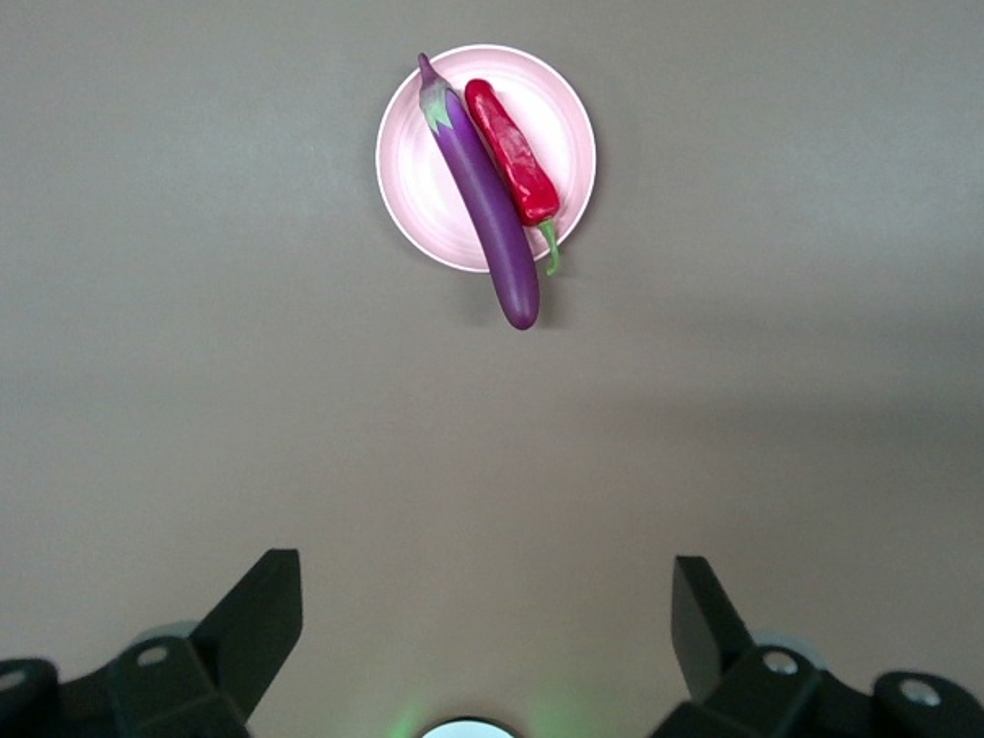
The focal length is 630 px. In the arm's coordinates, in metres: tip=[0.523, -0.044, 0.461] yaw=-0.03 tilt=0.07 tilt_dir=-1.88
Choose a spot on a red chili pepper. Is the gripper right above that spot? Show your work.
Red chili pepper: at (534, 195)
Where the gripper would land: (526, 343)
Gap right in the image: about 0.010 m
Gap up in the image: about 0.137 m
Image right, in the arm's axes = (cos(yaw), sin(yaw)) = (cos(-0.03), sin(-0.03)) = (1.000, -0.030)
Image up, in the arm's axes = (-sin(yaw), cos(yaw)) = (0.030, 1.000)
Move = gap right * image right + gap up * image up = 0.010 * (1.000, -0.030) + 0.137 * (0.030, 1.000) = (0.014, 0.137) m
Goal = tip + move = (0.523, -0.044) + (0.014, 0.137) = (0.537, 0.093) m
Length of the move = sqrt(0.014^2 + 0.137^2) = 0.138 m
Lined up (within 0.02 m)? 0.138 >= 0.02, so no
